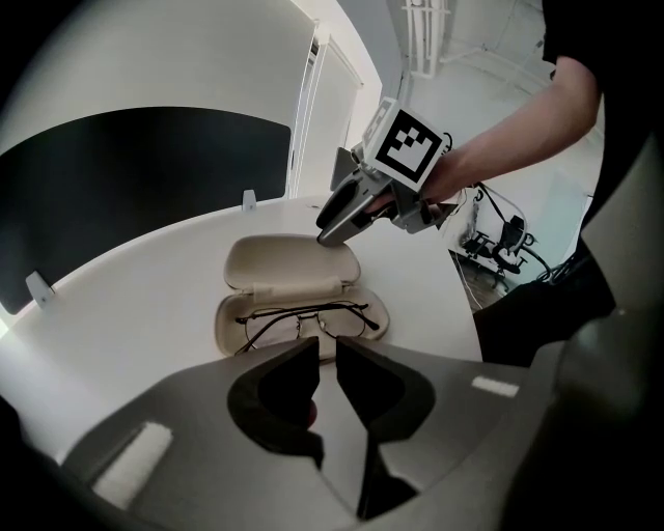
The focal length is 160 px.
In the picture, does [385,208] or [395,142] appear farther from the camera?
[385,208]

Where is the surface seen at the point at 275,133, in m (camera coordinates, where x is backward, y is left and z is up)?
(-0.367, 0.160, 0.379)

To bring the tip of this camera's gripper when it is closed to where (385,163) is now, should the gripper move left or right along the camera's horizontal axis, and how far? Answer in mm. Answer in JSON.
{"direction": "right", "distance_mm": 42}

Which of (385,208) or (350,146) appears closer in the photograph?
(385,208)

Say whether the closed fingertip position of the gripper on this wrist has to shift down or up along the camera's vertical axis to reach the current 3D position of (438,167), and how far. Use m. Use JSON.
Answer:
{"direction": "up", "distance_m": 0.165}

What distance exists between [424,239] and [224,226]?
594 mm

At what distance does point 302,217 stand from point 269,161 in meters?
0.202

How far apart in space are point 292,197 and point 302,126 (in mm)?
450

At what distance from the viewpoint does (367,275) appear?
262mm

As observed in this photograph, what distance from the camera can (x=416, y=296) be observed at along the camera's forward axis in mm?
239

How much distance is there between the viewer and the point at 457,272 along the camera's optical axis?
33.9 cm

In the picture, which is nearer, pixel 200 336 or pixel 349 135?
pixel 200 336

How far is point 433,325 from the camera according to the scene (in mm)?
191

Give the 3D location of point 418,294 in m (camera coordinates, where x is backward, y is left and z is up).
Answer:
(-0.244, -0.150, -0.053)

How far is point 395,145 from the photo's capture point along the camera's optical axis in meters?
0.113

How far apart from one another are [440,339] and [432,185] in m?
0.196

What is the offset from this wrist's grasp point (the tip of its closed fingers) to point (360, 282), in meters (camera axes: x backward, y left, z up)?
(-0.133, -0.039, 0.023)

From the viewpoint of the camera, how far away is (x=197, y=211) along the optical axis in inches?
11.40

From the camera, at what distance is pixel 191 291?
15.9 centimetres

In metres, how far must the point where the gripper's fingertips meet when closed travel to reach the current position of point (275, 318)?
0.077

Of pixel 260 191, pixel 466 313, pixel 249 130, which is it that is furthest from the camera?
pixel 260 191

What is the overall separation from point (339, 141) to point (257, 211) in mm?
1265

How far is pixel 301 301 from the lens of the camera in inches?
6.77

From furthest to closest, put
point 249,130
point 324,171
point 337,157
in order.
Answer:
point 324,171, point 337,157, point 249,130

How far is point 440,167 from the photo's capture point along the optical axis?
144 millimetres

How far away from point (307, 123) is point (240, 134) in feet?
2.374

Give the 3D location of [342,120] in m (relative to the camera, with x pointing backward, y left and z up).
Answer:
(-1.087, -0.109, 1.240)
